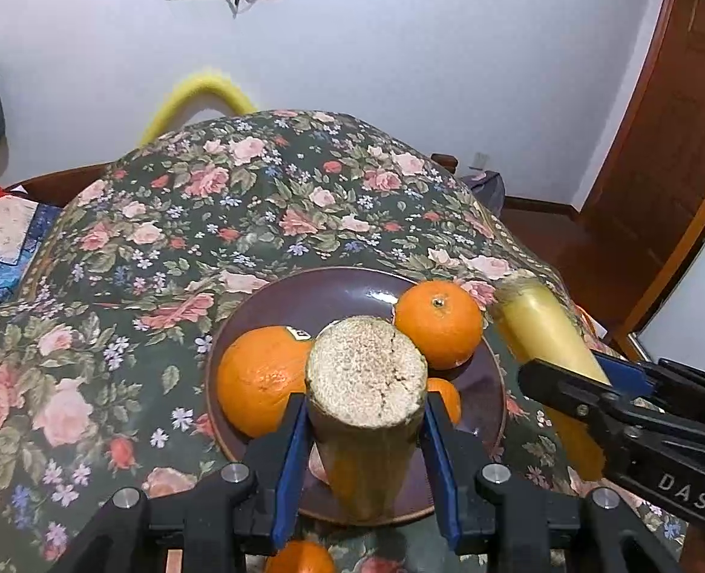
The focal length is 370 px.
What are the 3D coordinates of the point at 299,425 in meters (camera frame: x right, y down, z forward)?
(-0.015, 0.038, 0.096)

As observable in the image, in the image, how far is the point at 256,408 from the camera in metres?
0.17

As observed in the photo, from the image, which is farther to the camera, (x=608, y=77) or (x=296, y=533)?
(x=608, y=77)

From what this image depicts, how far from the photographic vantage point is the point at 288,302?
26.9 cm

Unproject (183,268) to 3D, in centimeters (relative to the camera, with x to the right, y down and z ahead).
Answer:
(-17.4, -2.0, 35.5)

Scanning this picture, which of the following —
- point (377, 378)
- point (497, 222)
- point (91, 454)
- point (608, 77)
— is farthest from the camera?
point (608, 77)

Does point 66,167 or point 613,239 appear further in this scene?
point 613,239

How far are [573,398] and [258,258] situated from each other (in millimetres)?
337

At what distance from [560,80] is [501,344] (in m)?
1.82

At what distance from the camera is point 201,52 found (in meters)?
1.03

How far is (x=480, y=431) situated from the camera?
0.689ft

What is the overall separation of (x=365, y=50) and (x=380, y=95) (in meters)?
0.21

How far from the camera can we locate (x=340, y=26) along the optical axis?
110.8 cm

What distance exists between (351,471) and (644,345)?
1.47 metres

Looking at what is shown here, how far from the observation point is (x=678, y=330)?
916 millimetres

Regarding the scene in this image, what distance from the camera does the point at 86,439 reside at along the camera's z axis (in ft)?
0.54

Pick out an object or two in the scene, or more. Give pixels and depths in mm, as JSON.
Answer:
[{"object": "brown plate", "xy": [331, 293], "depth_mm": 282}, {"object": "small orange", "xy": [299, 572], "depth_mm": 125}, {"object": "floral cloth", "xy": [63, 377], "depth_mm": 185}]

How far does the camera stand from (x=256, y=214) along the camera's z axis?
43.0 centimetres
